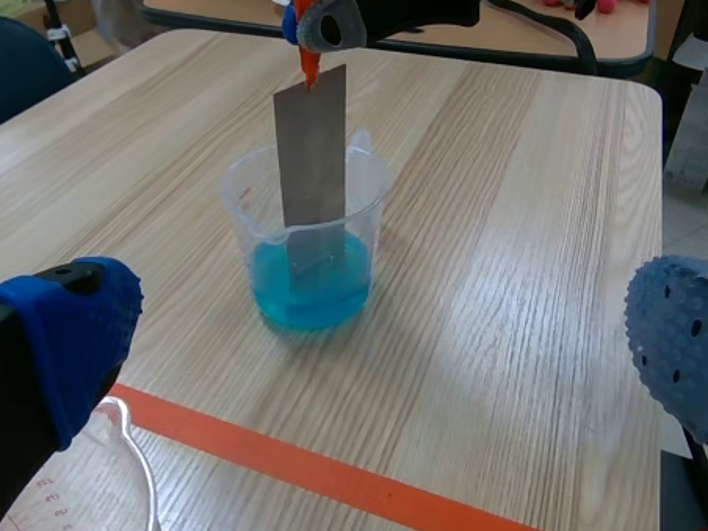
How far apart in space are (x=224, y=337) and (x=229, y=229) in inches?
4.36

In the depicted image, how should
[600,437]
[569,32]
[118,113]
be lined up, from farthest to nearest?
[569,32] → [118,113] → [600,437]

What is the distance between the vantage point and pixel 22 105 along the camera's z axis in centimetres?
64.9

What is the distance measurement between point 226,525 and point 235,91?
47.8cm

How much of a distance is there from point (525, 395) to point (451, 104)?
35.9 cm

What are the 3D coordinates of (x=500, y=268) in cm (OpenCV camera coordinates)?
(9.7, 0.2, 41.4)

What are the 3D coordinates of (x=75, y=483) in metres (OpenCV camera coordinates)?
(-0.109, 0.086, 0.238)

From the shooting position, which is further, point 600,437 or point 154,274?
point 154,274

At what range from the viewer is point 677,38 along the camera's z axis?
67.15 inches

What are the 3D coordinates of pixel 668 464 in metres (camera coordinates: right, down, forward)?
(0.151, 0.096, 0.299)

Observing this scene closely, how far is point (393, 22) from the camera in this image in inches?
10.32

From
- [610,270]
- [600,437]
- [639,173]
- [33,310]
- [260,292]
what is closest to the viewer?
[33,310]

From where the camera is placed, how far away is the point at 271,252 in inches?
13.02

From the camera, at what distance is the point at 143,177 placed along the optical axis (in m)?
0.512

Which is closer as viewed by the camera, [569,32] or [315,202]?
[315,202]

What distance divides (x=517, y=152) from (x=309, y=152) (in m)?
0.285

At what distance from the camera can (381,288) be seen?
40.0 centimetres

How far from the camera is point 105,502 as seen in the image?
26.7 centimetres

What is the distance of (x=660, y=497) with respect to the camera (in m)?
0.286

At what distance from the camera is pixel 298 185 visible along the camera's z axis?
0.312 m

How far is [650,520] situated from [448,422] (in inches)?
3.91

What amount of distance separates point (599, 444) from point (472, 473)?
6.7cm

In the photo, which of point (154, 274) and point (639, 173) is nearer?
point (154, 274)
